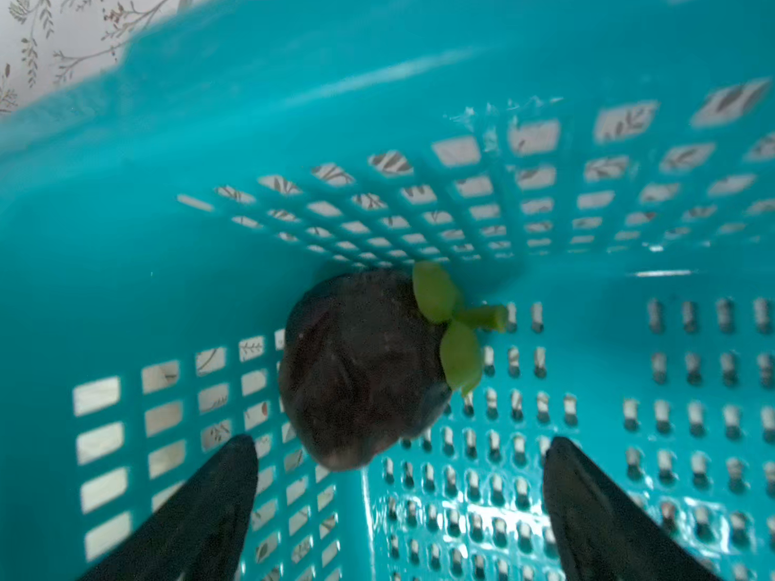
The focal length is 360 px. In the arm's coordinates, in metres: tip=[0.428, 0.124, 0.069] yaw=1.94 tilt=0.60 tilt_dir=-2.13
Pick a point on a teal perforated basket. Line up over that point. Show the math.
Teal perforated basket: pixel (328, 94)
Spot straight below the gripper: (418, 439)
Error right in the image ≈ 0.011 m (as if seen from straight overhead; perspective puts the point's pixel left of the landing spot)
Error up in the image ≈ 0.069 m
Image right, in the arm's axes = (cos(yaw), sin(yaw)) = (cos(1.94), sin(1.94)) = (-0.361, 0.933)
Image up, in the arm's axes = (-sin(yaw), cos(yaw)) = (-0.933, -0.361)
Move = error right · image right + error up · image up = 0.011 · (-0.361, 0.933) + 0.069 · (-0.933, -0.361) = (-0.068, -0.015) m
Target = tip + move = (0.428, 0.124) + (-0.068, -0.015) = (0.360, 0.109) m
Distance to move = √((-0.068)² + (-0.015)²) = 0.070 m
Lined up already (within 0.02 m)? 0.070 ≥ 0.02, so no
